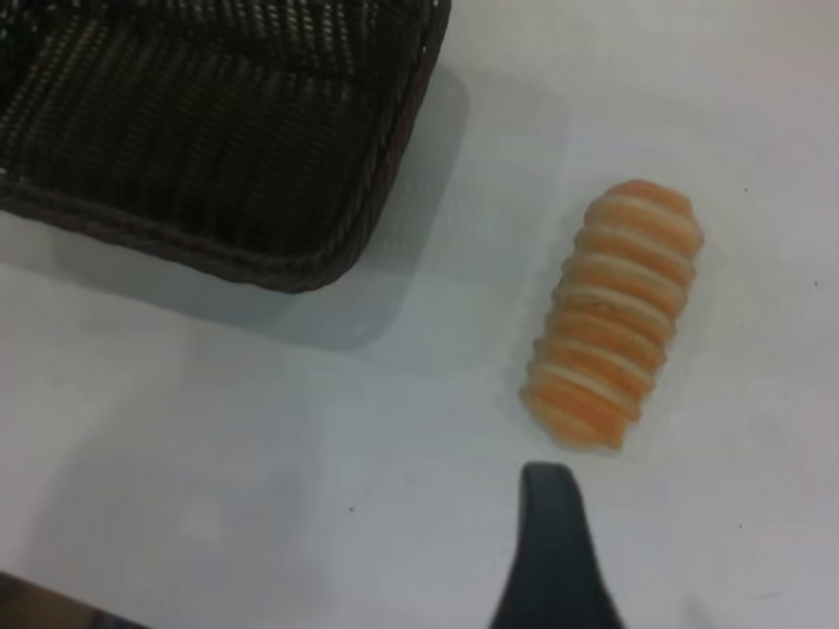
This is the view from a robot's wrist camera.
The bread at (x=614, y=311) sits 394 millimetres from the camera.
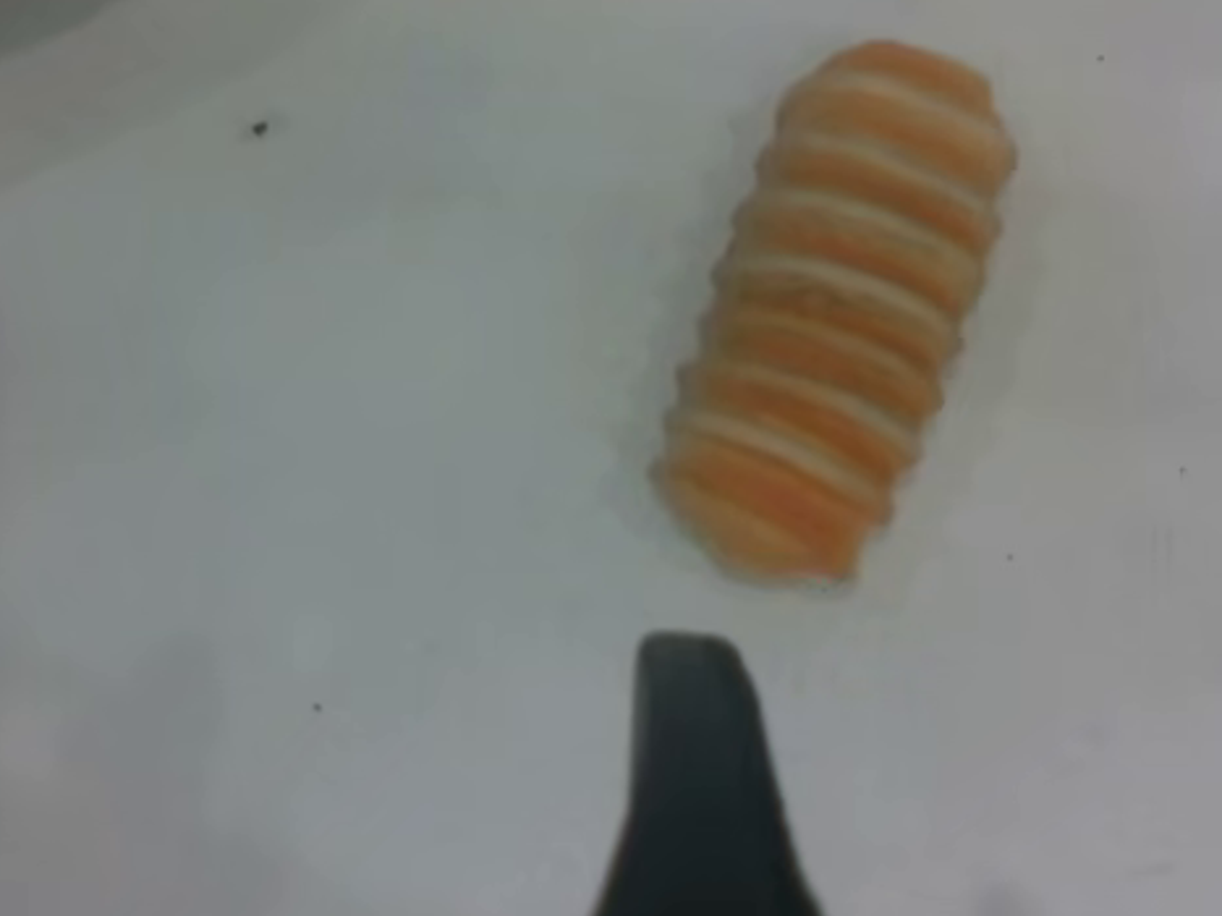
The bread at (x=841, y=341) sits 389 millimetres from the camera.
